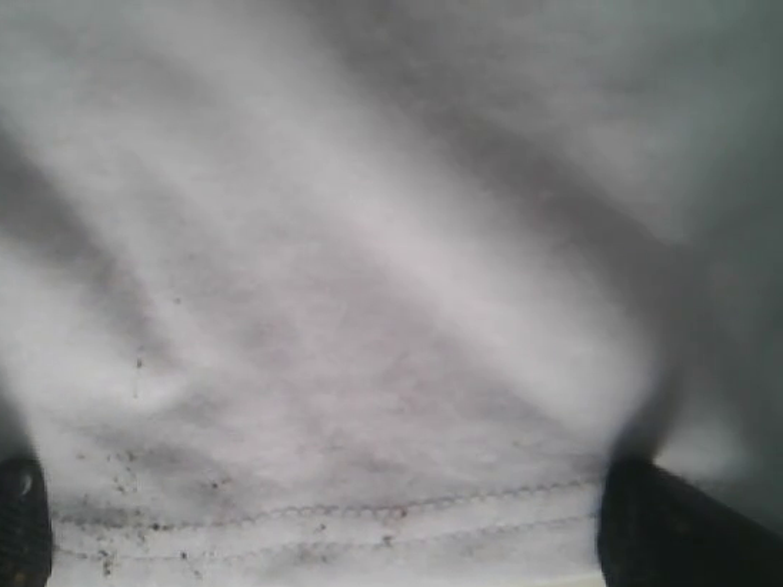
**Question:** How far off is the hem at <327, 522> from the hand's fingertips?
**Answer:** around 5mm

